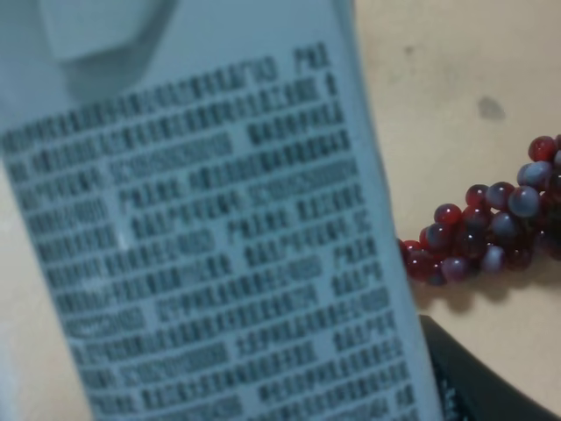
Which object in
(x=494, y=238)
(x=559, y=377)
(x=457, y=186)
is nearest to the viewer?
(x=559, y=377)

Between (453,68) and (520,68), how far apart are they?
0.05 metres

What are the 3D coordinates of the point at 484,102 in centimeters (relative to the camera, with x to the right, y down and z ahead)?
(14.7, -8.0, 38.0)

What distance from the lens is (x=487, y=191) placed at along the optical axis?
0.32 metres

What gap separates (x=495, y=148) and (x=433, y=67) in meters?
0.08

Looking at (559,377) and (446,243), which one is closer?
(559,377)

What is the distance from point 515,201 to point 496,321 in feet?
0.27

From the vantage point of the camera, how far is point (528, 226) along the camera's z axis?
31.6cm

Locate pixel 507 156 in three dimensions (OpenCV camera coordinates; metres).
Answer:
(0.156, -0.039, 0.363)

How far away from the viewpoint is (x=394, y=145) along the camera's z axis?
15.09 inches

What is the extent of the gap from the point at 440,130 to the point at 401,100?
0.04 m

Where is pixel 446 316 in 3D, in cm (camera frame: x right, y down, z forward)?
(10.9, 6.6, 34.3)

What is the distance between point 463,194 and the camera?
0.36 meters

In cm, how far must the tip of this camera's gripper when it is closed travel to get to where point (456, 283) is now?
24.8

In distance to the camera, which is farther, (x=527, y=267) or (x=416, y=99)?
(x=416, y=99)

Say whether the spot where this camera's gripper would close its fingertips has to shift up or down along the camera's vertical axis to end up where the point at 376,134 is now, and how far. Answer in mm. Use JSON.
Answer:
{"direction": "up", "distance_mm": 86}

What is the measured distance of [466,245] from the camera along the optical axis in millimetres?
320

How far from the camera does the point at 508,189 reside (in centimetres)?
31.1

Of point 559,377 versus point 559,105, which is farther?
point 559,105

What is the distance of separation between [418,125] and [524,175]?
0.310 ft

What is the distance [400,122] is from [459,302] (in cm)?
13.5

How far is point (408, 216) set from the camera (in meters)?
0.36

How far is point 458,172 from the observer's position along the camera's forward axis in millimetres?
365

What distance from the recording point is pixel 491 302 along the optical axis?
339 millimetres

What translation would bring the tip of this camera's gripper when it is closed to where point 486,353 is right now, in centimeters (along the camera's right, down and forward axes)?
(12.4, 5.5, 21.0)

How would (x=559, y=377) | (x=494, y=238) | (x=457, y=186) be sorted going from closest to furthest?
(x=559, y=377) → (x=494, y=238) → (x=457, y=186)

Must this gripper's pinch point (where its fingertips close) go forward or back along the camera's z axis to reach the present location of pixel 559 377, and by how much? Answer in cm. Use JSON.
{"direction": "back", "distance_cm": 2.3}
